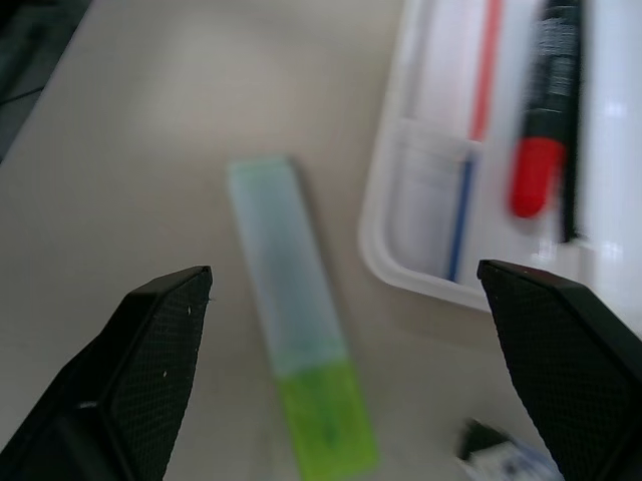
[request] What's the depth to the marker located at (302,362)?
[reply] 14.9 centimeters.
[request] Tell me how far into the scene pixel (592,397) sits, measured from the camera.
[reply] 6.1 centimeters.
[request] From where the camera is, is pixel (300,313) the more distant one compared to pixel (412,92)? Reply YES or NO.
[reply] NO.
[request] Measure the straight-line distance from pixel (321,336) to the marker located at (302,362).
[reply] 1.2 centimeters.
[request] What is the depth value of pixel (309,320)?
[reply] 15.4 centimeters.
